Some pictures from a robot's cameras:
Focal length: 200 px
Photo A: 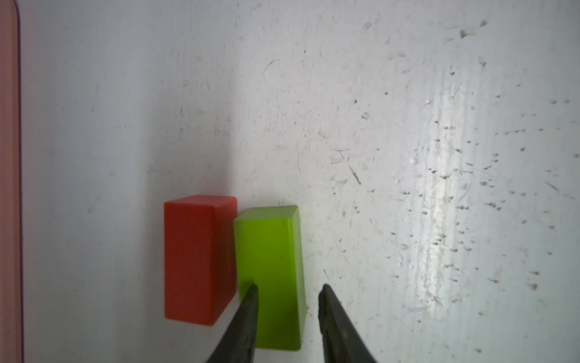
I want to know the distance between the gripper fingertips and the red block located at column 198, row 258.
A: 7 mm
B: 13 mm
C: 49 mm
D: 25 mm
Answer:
C
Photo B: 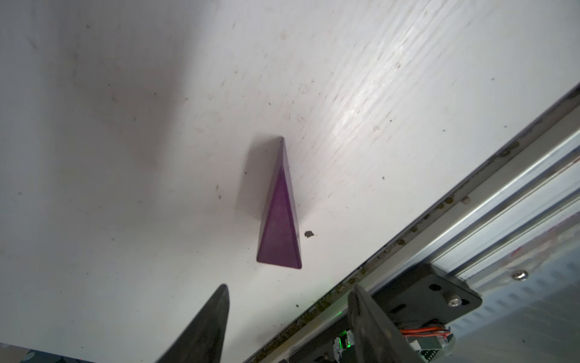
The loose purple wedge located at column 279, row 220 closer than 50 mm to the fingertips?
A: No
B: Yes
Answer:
B
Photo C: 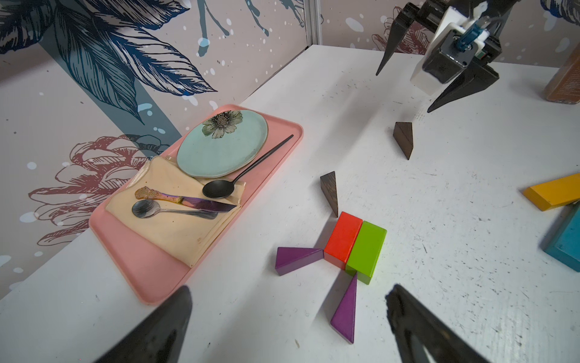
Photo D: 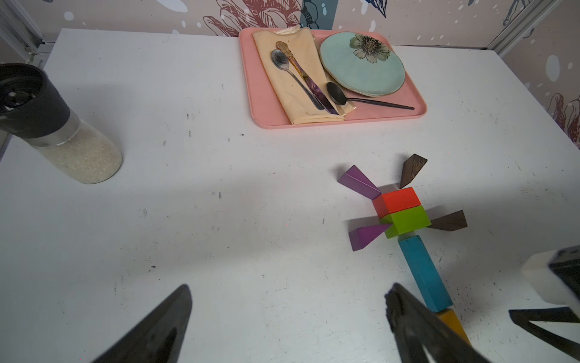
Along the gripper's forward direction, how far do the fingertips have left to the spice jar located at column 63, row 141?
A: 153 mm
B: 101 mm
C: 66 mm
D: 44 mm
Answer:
A
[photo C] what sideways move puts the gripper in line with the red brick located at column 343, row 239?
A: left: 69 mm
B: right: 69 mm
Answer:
B
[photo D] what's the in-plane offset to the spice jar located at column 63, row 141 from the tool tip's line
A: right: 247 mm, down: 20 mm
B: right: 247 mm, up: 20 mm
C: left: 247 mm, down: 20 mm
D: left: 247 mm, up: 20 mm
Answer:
D
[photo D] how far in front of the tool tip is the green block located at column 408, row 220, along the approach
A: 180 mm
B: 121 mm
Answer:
A
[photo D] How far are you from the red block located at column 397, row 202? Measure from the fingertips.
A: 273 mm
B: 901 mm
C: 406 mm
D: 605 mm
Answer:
A
